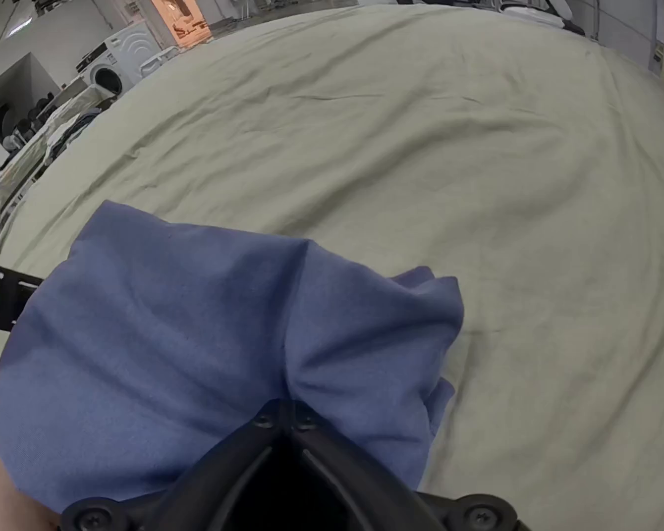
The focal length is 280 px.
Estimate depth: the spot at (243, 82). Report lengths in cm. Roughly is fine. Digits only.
32
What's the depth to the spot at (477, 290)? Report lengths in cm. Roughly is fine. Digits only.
12
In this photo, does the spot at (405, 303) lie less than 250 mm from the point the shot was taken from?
yes
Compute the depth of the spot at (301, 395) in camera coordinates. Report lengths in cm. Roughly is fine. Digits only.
13
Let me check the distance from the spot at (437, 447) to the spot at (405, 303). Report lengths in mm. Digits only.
69
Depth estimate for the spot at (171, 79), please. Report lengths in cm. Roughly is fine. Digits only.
51
